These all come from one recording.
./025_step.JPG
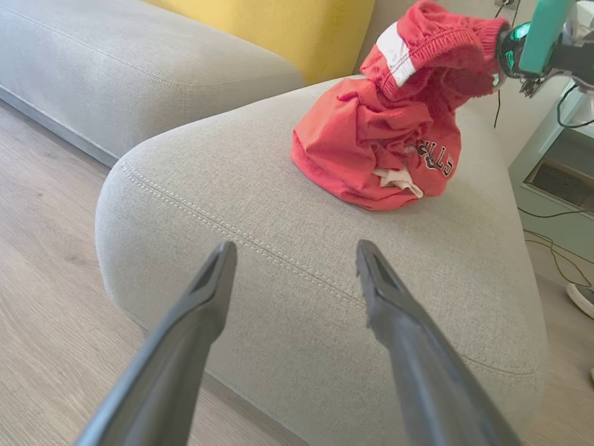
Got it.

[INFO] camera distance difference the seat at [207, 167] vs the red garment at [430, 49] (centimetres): 10.1
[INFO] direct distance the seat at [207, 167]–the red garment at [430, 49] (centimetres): 25.5
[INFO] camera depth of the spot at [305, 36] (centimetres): 94.9
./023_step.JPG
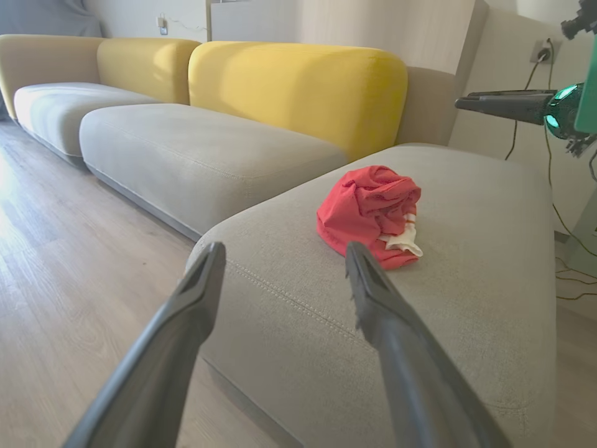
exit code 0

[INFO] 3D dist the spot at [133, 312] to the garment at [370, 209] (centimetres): 70.2
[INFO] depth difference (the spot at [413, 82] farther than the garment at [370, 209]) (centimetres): 81.2
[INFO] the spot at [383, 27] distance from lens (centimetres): 124.8
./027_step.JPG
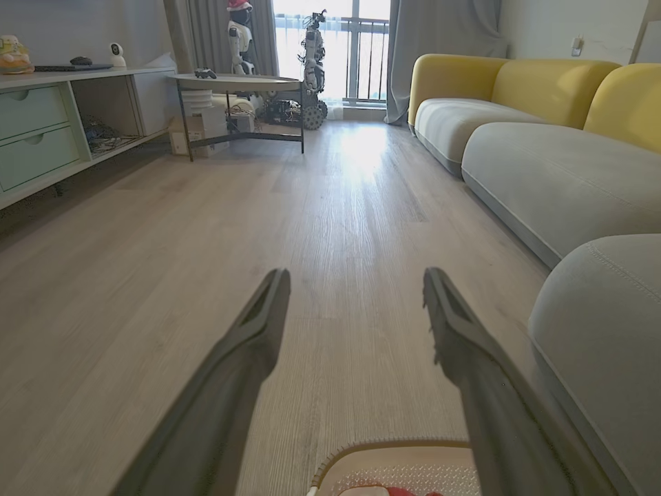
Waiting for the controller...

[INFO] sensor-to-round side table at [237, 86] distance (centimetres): 197.9
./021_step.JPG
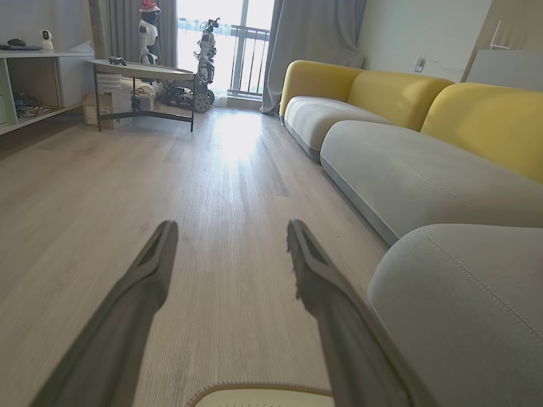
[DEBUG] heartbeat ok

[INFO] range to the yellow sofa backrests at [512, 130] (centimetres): 128.1
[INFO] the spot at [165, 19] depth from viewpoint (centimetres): 308.6
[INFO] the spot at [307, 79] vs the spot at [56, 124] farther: spot at [307, 79]
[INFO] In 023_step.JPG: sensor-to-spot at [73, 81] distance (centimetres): 227.5
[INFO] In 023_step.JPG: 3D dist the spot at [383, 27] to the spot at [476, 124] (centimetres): 59.1
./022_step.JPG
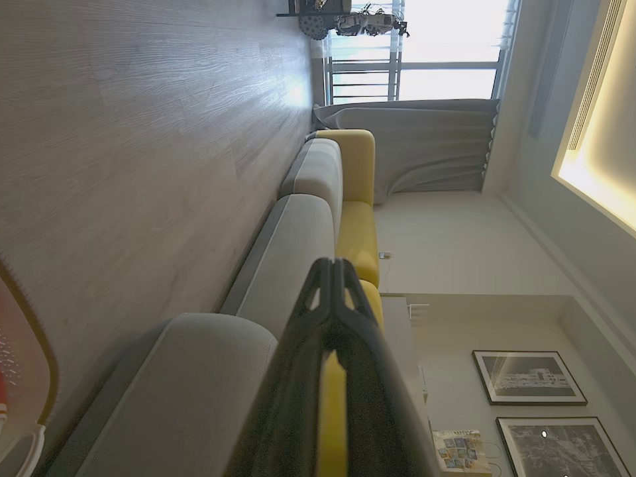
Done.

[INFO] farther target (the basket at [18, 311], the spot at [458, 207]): spot at [458, 207]
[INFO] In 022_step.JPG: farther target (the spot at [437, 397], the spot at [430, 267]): spot at [430, 267]
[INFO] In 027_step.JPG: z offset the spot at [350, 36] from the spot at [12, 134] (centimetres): 239.0
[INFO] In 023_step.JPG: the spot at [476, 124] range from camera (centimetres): 136.1
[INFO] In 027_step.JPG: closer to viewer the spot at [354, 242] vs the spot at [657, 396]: spot at [657, 396]
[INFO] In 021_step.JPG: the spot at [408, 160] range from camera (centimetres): 110.8
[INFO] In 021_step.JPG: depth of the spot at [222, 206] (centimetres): 125.1
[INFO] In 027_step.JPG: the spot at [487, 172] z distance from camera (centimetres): 143.0
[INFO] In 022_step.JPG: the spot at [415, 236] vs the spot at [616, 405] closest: spot at [616, 405]
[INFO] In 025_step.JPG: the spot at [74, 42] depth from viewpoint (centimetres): 66.0
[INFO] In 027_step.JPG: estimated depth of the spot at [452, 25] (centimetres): 320.9
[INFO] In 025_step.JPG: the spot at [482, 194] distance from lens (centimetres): 44.1
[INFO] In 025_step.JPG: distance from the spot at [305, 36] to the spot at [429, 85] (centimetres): 80.7
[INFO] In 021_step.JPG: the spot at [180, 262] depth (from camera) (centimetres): 87.5
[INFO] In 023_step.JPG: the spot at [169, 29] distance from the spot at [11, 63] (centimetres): 114.5
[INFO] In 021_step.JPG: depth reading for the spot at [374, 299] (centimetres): 69.3
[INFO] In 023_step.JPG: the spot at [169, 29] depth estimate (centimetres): 215.0
